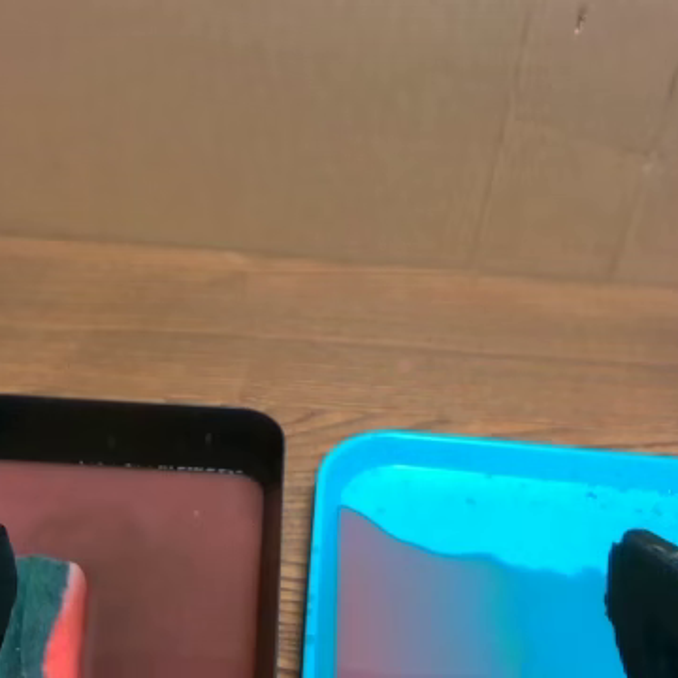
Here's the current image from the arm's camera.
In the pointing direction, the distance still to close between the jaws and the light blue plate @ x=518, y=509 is 19 cm.
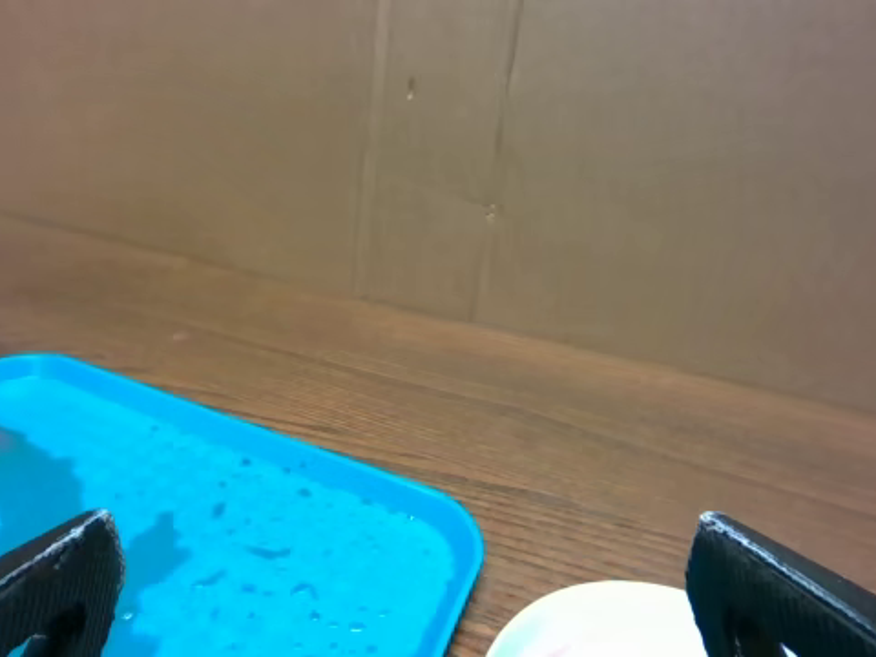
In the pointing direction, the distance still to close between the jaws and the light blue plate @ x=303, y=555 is 18 cm.
